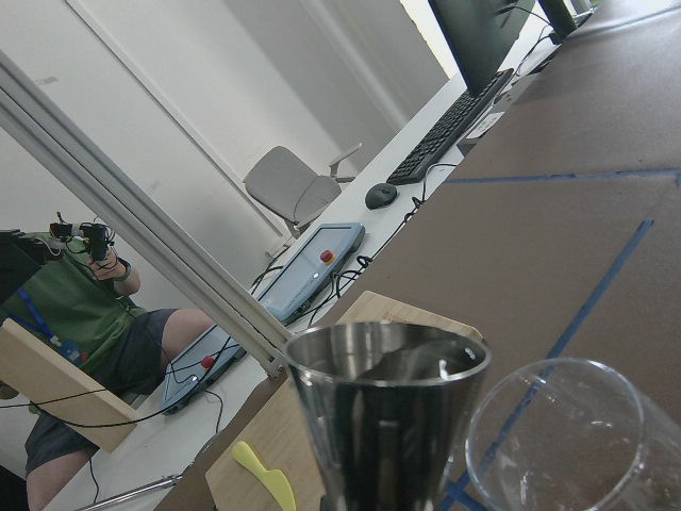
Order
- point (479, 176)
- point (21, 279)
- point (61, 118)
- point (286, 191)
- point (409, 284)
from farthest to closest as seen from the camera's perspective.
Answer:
point (286, 191) > point (21, 279) > point (479, 176) > point (409, 284) > point (61, 118)

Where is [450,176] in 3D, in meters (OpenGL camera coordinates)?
(0.190, 0.143, -0.860)

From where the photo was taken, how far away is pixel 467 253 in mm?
649

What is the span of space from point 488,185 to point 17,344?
42.67 inches

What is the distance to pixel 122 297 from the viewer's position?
5.574 feet

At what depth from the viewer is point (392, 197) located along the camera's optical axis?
4.022ft

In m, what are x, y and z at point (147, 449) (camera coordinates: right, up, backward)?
(-0.433, -0.428, -1.106)

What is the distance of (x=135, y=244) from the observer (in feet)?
2.072

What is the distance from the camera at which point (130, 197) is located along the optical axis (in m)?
0.621

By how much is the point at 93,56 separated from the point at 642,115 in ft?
7.968

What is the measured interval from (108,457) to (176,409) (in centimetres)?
24.9

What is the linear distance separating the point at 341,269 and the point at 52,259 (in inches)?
27.12

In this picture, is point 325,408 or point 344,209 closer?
point 325,408

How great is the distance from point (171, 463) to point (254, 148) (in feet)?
6.570

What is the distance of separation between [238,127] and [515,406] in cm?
264.1

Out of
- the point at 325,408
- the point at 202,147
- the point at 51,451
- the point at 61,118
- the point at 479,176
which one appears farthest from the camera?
the point at 202,147

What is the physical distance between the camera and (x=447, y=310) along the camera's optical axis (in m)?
0.589

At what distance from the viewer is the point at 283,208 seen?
7.053 feet

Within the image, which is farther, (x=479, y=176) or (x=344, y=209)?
(x=344, y=209)

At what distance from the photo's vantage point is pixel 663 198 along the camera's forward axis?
494mm

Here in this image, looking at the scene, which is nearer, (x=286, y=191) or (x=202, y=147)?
(x=286, y=191)

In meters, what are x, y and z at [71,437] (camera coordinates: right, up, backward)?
(-0.760, -0.505, -1.394)

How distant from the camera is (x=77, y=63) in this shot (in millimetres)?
2298
